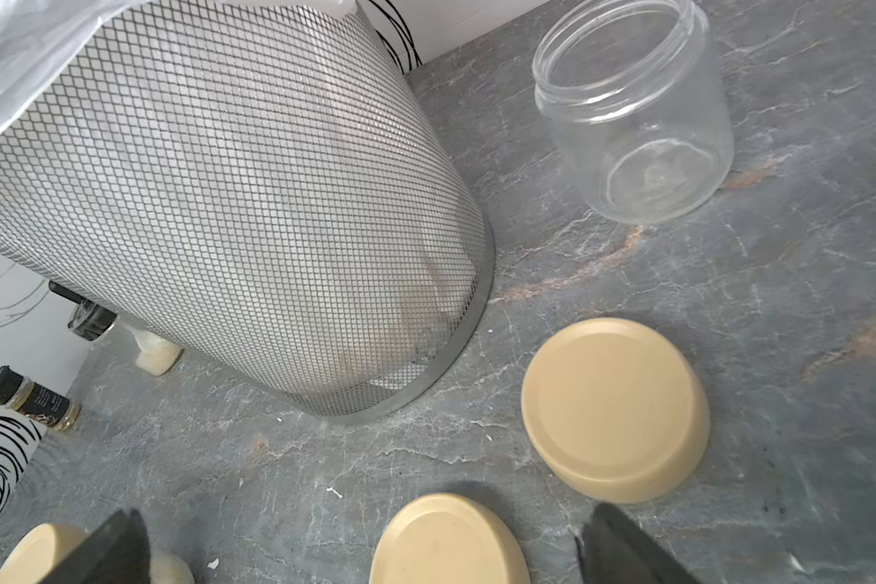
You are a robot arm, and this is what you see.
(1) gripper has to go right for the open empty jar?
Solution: Yes
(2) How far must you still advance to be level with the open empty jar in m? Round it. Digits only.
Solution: 0.18
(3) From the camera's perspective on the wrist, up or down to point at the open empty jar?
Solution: up
